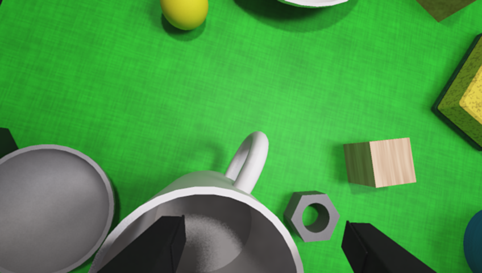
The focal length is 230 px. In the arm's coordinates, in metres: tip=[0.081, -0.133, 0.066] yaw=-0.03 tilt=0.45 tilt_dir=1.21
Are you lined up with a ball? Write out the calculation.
Ball: at (185, 12)
Where the gripper would land: (235, 193)
Gap right in the picture ≈ -0.048 m
Gap up in the picture ≈ 0.145 m
Picture right, in the arm's axes = (cos(yaw), sin(yaw)) = (cos(-0.03), sin(-0.03)) = (1.000, -0.030)
Picture up, in the arm's axes = (-sin(yaw), cos(yaw)) = (0.030, 1.000)
Move = gap right × picture right + gap up × picture up = -0.048 × (1.000, -0.030) + 0.145 × (0.030, 1.000) = (-0.044, 0.146) m
New position = tip + move = (0.081, -0.133) + (-0.044, 0.146) = (0.037, 0.013) m
Distance to move = √((-0.044)² + 0.146²) = 0.152 m
Lined up (within 0.02 m)? 0.152 ≥ 0.02, so no
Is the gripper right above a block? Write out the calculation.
Block: at (379, 162)
Where the gripper would land: (235, 193)
Gap right in the picture ≈ 0.115 m
Gap up in the picture ≈ 0.030 m
Picture right, in the arm's axes = (cos(yaw), sin(yaw)) = (cos(-0.03), sin(-0.03)) = (1.000, -0.030)
Picture up, in the arm's axes = (-sin(yaw), cos(yaw)) = (0.030, 1.000)
Move = gap right × picture right + gap up × picture up = 0.115 × (1.000, -0.030) + 0.030 × (0.030, 1.000) = (0.116, 0.027) m
New position = tip + move = (0.081, -0.133) + (0.116, 0.027) = (0.197, -0.106) m
Distance to move = √(0.116² + 0.027²) = 0.119 m
Lined up (within 0.02 m)? 0.119 ≥ 0.02, so no
